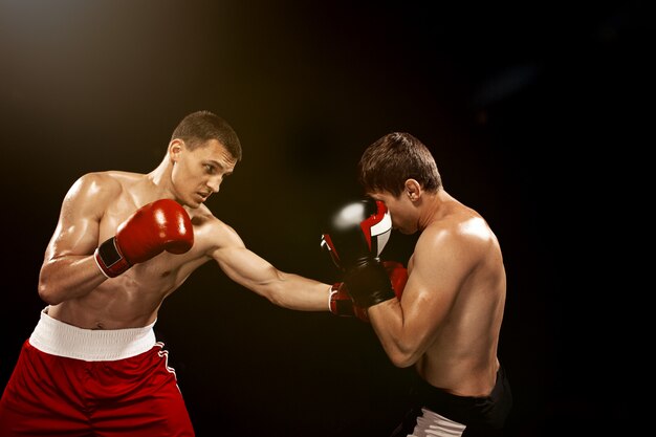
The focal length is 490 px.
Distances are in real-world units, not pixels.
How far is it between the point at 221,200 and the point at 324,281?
0.72 meters

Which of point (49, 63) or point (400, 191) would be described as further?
point (49, 63)

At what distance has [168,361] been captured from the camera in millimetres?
2529

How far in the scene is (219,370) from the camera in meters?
2.63

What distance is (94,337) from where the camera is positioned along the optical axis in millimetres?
1982

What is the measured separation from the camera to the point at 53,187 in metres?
2.45

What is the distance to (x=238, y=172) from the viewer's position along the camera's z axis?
8.66ft

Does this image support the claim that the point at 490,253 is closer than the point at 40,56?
Yes

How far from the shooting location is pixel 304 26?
8.76 feet

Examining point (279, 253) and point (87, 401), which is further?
point (279, 253)

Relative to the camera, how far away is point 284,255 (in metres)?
2.70

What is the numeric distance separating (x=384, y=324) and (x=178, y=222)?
0.84m

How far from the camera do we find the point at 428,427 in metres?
1.75

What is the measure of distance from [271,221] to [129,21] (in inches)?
50.1

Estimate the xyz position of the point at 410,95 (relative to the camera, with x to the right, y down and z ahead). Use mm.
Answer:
(463, -690, 2746)

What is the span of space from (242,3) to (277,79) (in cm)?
45

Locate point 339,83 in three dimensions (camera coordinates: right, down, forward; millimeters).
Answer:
(61, -748, 2699)

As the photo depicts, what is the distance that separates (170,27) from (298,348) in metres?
1.85

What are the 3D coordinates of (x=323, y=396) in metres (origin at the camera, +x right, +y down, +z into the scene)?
(-0.03, 0.99, 2.70)

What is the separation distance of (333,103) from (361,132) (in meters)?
0.22

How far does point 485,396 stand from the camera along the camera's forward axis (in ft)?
5.74
